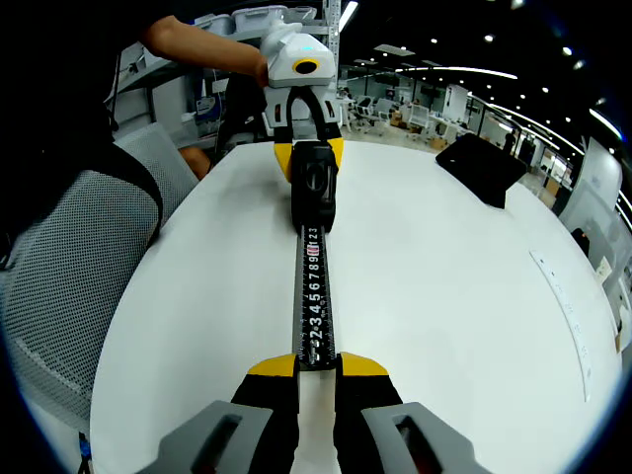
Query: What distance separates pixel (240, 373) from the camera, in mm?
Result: about 118 mm
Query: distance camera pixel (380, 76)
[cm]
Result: about 366.8 cm
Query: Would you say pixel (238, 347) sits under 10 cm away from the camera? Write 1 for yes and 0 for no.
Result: 0
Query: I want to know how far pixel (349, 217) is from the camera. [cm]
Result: about 24.4 cm
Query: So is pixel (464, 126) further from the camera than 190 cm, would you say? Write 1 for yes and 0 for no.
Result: 1
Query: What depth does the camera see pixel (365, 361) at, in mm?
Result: about 92 mm
